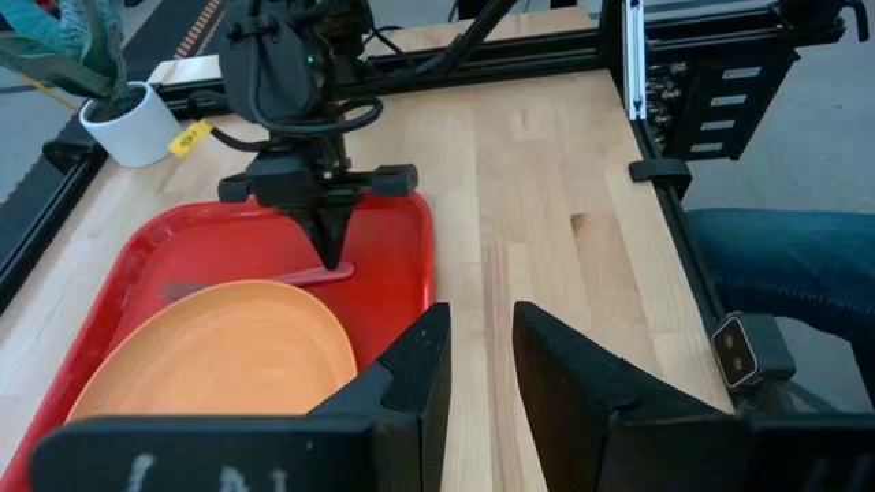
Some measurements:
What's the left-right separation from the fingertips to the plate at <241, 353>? 19.8 cm left
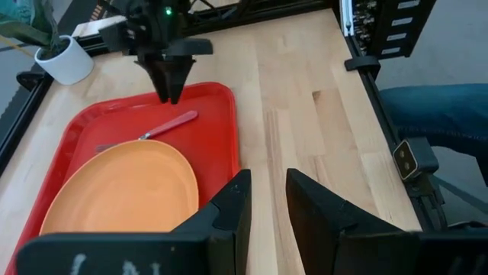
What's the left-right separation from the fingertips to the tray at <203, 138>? 8.7 cm left
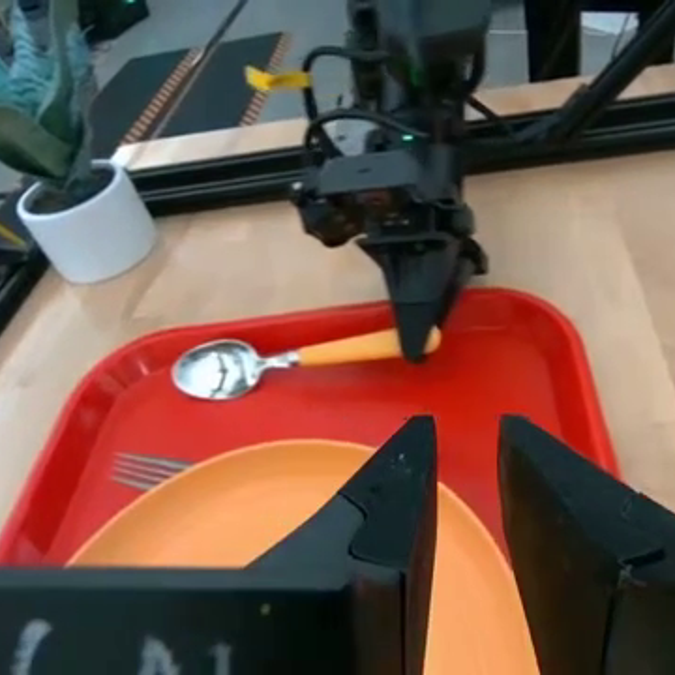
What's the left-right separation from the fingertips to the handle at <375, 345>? 3.6 cm left
